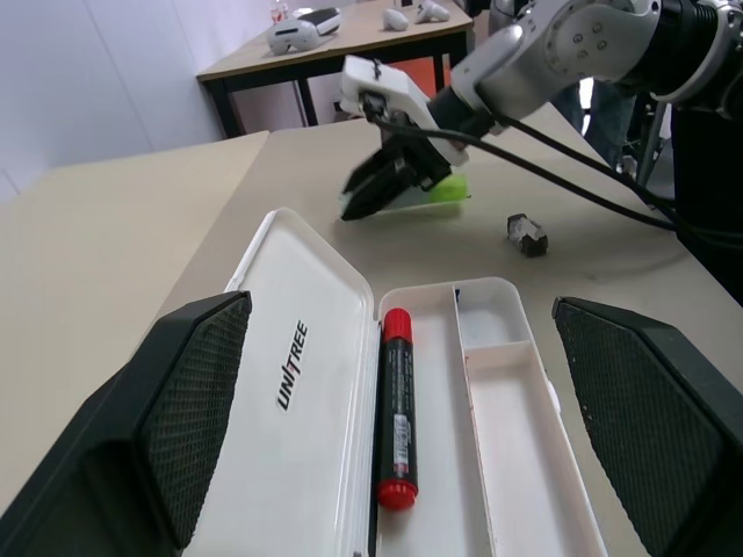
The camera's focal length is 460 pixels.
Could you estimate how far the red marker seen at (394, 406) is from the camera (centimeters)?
Around 21.2 cm.

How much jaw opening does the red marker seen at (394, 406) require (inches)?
Around 0.7 in.

